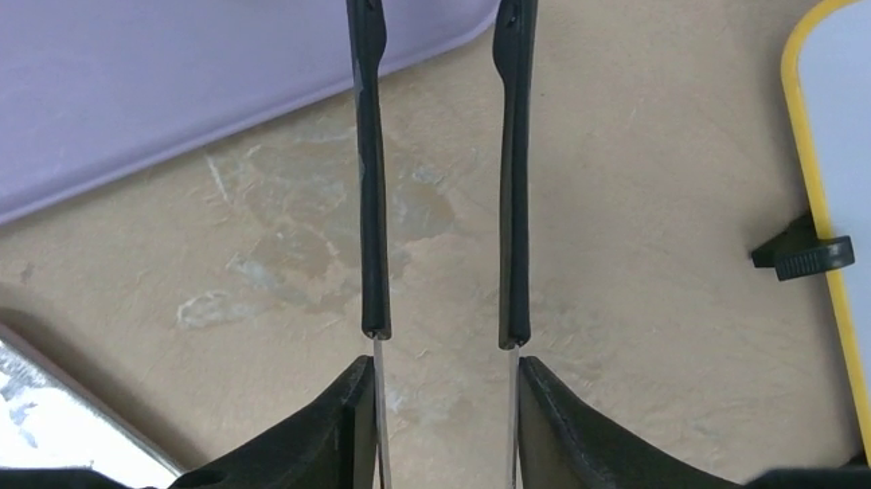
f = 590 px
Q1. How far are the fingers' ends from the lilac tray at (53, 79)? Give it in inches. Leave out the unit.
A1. 6.7

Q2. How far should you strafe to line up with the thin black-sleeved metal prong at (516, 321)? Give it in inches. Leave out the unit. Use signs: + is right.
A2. 0.7

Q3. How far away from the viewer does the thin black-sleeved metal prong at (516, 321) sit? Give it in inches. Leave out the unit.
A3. 5.8

